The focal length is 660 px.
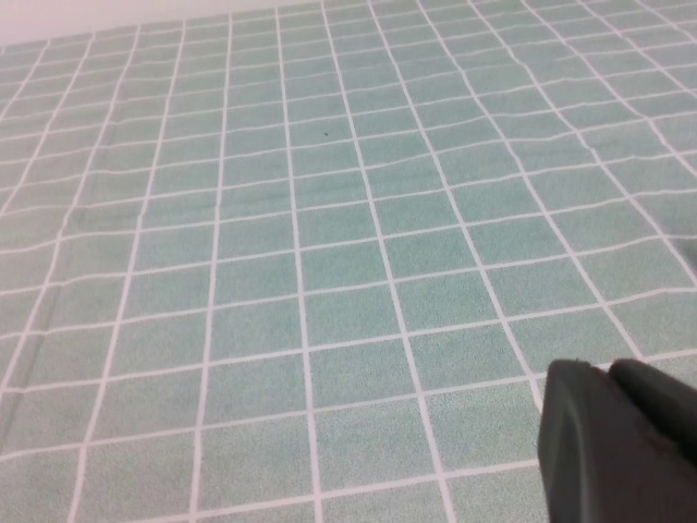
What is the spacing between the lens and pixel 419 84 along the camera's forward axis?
1.718ft

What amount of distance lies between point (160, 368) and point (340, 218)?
140 millimetres

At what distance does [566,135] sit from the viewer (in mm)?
434

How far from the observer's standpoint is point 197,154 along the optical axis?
0.478 metres

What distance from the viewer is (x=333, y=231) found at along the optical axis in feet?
1.258

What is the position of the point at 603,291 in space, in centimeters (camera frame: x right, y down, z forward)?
(12.4, 1.0, 31.8)

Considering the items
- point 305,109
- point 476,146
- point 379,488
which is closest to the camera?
point 379,488

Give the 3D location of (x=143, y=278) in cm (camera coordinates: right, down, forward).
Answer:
(-11.3, 0.4, 37.0)

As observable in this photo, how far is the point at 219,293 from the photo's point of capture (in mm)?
352

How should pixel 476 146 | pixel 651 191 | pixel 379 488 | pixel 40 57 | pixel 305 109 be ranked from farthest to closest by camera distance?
pixel 40 57, pixel 305 109, pixel 476 146, pixel 651 191, pixel 379 488

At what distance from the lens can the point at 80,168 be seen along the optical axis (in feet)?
1.579

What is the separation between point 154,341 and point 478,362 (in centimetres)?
15.9

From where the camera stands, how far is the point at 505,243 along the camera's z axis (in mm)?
355

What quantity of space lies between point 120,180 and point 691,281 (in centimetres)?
35.9

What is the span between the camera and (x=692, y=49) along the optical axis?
0.511 metres

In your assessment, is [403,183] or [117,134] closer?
[403,183]

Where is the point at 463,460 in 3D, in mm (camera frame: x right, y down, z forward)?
(46, 74, 256)

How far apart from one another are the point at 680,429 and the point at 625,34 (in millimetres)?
554

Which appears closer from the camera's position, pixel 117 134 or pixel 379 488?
pixel 379 488

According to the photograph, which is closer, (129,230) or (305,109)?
(129,230)

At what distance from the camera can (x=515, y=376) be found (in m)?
0.284

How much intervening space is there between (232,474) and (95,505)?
5.4 centimetres

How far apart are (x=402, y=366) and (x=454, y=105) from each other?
25.9 cm
